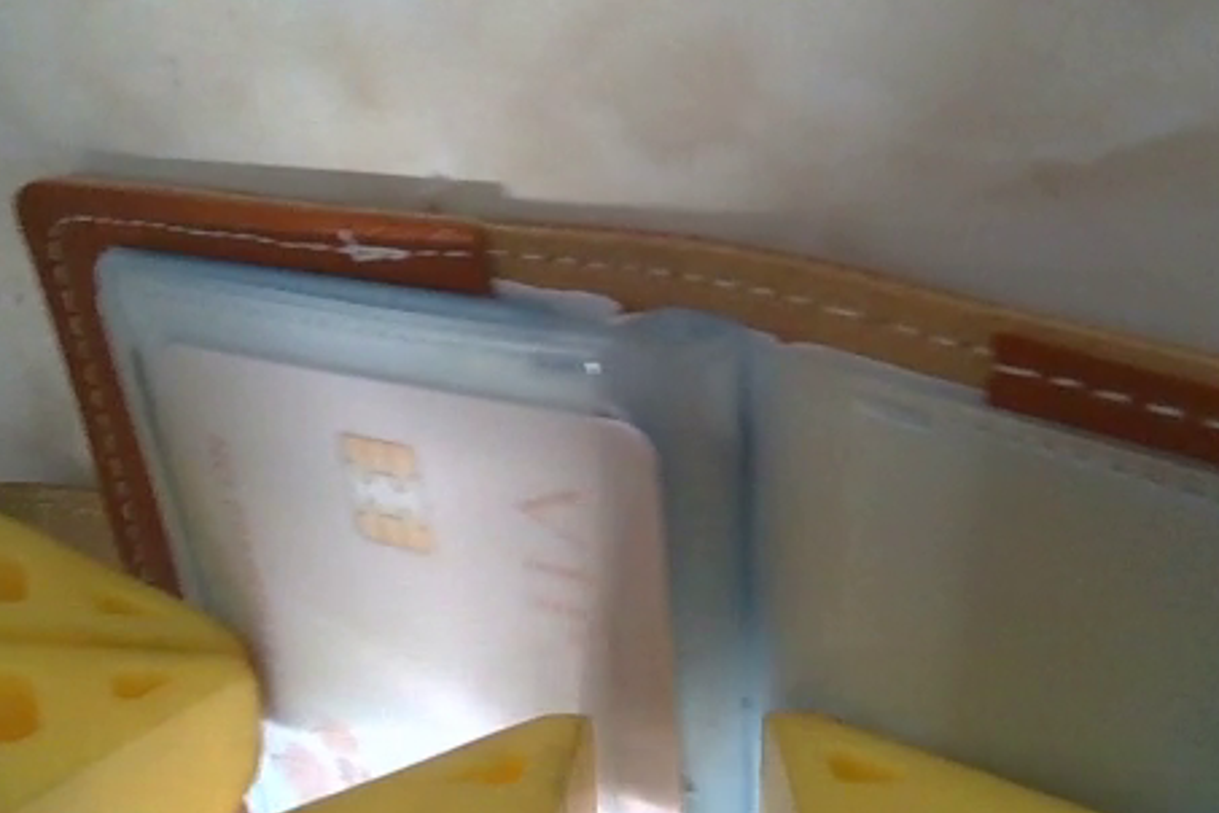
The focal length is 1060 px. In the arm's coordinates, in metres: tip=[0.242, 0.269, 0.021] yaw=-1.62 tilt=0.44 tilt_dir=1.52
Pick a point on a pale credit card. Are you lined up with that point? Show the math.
Pale credit card: at (458, 545)
Where the gripper would land: (680, 764)
Offset right in the picture ≈ -0.022 m
Offset up in the picture ≈ 0.018 m
Picture right, in the arm's axes = (cos(yaw), sin(yaw)) = (cos(-1.62), sin(-1.62)) = (-0.049, -0.999)
Picture up, in the arm's axes = (-sin(yaw), cos(yaw)) = (0.999, -0.049)
Move = offset right × picture right + offset up × picture up = -0.022 × (-0.049, -0.999) + 0.018 × (0.999, -0.049) = (0.019, 0.021) m
New position = tip + move = (0.242, 0.269) + (0.019, 0.021) = (0.261, 0.290) m
Distance to move = √(0.019² + 0.021²) = 0.028 m
Lined up (within 0.02 m)? 0.028 ≥ 0.02, so no
